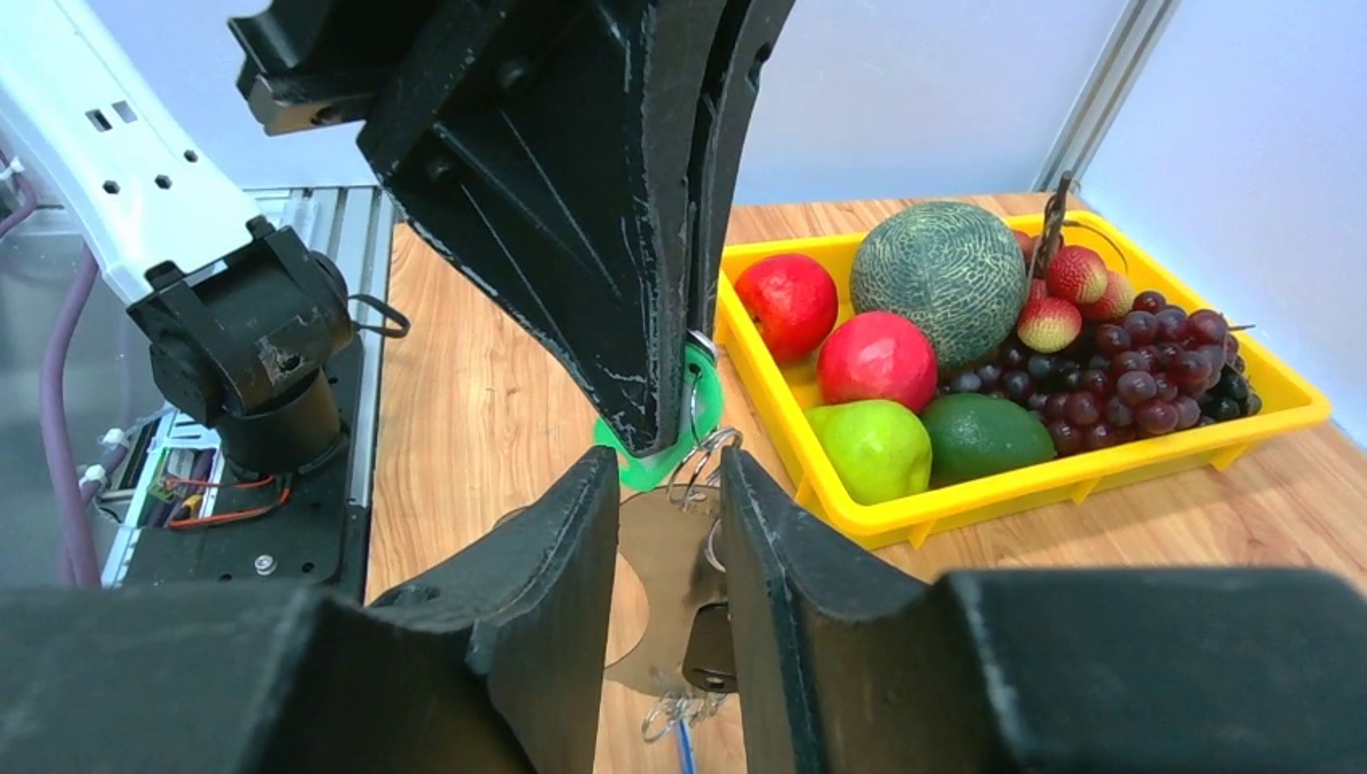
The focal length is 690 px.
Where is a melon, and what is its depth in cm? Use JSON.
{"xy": [937, 273], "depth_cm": 45.1}
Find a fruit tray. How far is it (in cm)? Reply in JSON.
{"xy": [966, 503], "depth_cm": 37.4}
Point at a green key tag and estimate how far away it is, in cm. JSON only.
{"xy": [642, 471], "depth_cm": 15.7}
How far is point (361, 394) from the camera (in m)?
0.47
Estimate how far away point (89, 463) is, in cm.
40.7
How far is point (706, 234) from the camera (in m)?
0.13
